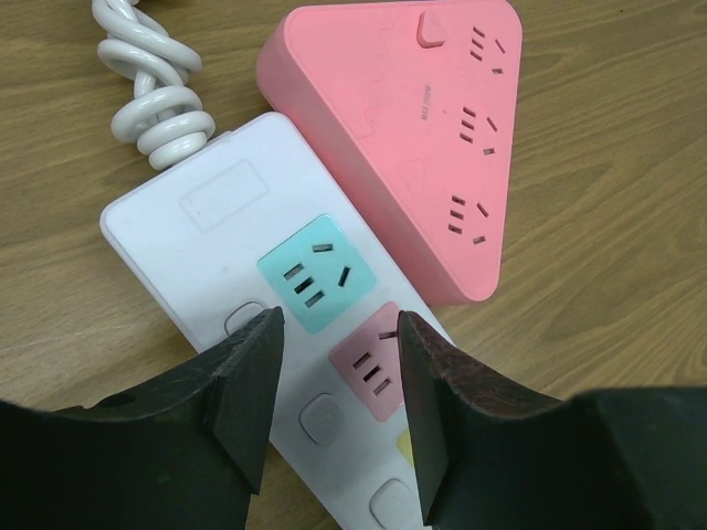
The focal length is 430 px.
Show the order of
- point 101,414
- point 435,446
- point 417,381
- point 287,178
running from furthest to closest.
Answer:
point 287,178, point 417,381, point 435,446, point 101,414

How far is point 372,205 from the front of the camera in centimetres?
16.4

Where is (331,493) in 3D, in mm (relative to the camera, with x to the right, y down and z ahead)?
(-9, 78, 152)

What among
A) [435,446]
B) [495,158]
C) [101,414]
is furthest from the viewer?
[495,158]

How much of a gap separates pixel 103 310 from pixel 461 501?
146 mm

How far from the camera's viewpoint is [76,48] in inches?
6.71

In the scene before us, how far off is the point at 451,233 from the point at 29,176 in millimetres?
161

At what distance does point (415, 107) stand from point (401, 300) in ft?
0.249

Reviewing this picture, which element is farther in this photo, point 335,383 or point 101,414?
point 335,383

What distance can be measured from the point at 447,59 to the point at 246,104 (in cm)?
8.9

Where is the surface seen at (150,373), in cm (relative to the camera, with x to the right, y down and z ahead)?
(-7.8, 3.9, 16.4)

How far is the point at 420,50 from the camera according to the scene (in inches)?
6.88

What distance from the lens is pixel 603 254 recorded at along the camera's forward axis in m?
0.249

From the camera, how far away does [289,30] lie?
0.144 m

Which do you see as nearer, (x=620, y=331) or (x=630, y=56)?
(x=620, y=331)

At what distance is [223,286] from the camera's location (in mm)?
145

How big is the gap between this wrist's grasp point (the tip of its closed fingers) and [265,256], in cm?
3.3

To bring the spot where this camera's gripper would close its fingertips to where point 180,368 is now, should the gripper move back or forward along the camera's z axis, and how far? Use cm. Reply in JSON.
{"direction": "back", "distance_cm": 5.5}

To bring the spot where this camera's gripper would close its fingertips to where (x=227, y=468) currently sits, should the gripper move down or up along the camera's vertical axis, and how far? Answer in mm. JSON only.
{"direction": "down", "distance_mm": 25}

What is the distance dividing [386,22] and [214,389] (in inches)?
5.97

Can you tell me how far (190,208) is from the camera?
143 millimetres

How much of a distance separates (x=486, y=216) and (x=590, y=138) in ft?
0.423

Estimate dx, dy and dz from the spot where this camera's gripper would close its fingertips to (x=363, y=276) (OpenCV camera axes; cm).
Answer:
(0.9, -1.4, 1.2)

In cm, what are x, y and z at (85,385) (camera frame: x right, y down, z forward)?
(-9.9, 4.2, 15.6)

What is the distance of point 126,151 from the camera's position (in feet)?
0.562

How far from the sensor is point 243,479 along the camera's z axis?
10.0 centimetres

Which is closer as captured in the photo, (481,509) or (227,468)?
(481,509)
